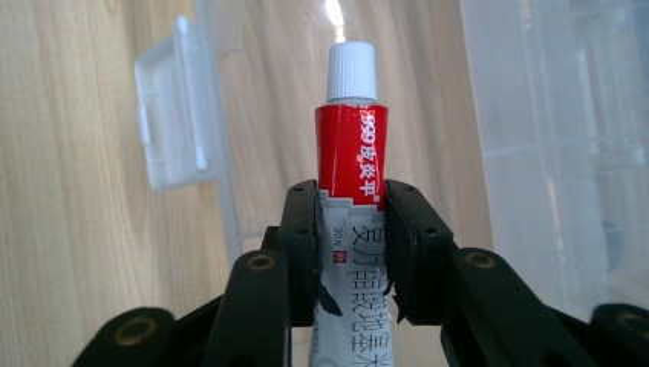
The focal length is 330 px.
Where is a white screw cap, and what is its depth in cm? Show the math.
Pixel: (352, 64)
Edges: (351, 42), (351, 97)
Apparent size = 97 - 42 = 55 px
Actual size ~ 1.4 cm
Depth = focal length * actual size / apparent size = 330 * 1.4 / 55 = 8.4 cm
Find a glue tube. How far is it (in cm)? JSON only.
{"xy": [352, 337], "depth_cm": 8.7}
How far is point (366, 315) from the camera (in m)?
0.087
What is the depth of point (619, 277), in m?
0.318
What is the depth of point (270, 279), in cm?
6.3
